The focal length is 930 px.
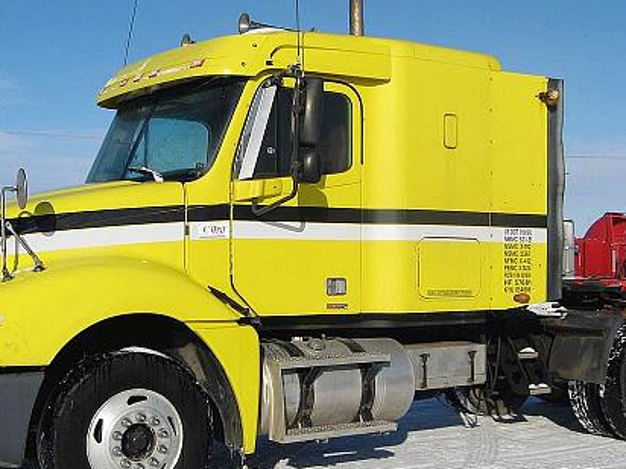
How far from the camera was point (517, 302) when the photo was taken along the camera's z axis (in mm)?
8197

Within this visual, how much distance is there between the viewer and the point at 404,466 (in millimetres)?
7373

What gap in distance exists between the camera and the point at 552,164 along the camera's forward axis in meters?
8.47

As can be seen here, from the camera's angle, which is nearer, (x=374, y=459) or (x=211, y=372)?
(x=211, y=372)

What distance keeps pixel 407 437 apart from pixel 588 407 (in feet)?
5.58

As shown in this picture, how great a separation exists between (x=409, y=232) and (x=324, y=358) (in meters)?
1.33

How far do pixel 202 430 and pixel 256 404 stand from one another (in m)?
0.45

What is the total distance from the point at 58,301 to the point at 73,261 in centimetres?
54

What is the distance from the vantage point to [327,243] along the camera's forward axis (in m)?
7.07

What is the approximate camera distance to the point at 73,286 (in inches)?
223

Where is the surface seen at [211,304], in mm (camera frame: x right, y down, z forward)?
(-679, 470, 6244)

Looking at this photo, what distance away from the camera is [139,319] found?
605 centimetres

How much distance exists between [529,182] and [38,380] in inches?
186

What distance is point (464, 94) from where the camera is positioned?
7787 millimetres

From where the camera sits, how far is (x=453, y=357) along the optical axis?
790cm

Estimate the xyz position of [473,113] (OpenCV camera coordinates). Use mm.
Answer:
(1353, -1026, 7861)

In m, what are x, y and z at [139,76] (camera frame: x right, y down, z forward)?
(-1.38, -1.25, 7.42)

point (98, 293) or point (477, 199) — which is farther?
point (477, 199)

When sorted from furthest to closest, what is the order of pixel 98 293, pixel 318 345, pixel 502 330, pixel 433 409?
pixel 433 409
pixel 502 330
pixel 318 345
pixel 98 293

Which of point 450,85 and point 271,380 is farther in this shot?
point 450,85

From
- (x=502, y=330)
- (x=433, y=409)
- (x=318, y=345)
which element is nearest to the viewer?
(x=318, y=345)

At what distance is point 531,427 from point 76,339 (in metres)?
5.16

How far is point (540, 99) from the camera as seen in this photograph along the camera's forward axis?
27.6ft
